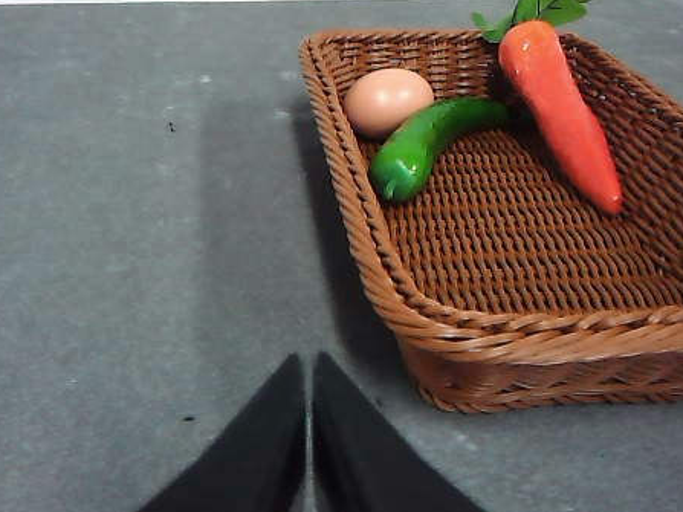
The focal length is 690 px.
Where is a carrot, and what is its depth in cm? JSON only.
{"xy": [530, 52], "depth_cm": 42.3}
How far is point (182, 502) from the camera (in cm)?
7.7
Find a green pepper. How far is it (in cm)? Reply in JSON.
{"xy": [401, 167], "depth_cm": 35.7}
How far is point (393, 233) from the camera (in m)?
0.355
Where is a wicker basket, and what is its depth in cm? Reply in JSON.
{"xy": [520, 297], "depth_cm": 31.8}
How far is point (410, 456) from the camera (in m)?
0.086
